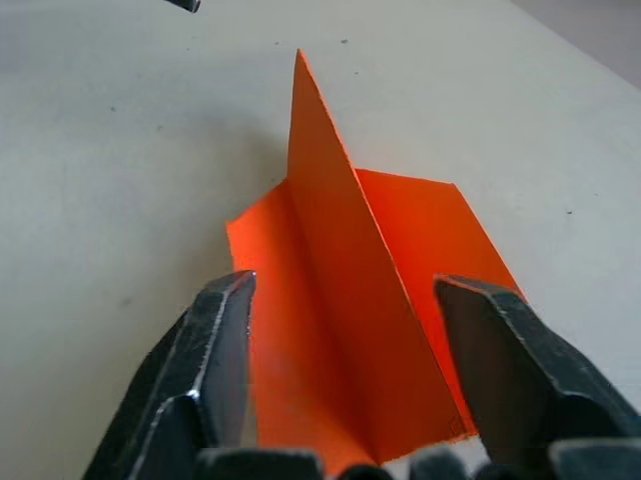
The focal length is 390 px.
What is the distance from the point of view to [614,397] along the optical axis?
0.195 ft

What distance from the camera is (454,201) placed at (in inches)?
5.99

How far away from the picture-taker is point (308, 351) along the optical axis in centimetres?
13.3

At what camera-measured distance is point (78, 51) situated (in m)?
0.204

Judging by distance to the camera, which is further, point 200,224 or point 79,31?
point 79,31

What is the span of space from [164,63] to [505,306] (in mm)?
203

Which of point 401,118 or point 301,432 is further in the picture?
point 401,118

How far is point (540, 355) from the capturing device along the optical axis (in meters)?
0.062

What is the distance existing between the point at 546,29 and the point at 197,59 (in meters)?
0.221

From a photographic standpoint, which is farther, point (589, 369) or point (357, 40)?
point (357, 40)

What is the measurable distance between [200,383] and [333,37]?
220 millimetres

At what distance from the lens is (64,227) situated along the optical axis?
14.4cm

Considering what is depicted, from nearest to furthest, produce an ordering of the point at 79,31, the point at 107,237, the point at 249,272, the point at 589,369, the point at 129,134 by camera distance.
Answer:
1. the point at 589,369
2. the point at 249,272
3. the point at 107,237
4. the point at 129,134
5. the point at 79,31

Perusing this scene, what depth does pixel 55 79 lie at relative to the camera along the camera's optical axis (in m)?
0.191

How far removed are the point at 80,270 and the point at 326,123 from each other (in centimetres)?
10.1

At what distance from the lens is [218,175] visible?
0.536 ft

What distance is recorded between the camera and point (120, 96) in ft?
0.616

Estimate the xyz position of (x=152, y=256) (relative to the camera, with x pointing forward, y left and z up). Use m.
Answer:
(0.139, 0.060, -0.007)

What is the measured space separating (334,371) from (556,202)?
11.7cm

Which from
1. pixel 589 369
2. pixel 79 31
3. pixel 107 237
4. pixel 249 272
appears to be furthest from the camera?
pixel 79 31

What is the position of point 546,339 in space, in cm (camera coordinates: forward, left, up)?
(6.6, -3.9, -1.8)

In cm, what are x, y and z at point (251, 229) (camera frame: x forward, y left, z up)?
(15.2, 2.7, 0.3)

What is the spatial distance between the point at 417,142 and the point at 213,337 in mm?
142
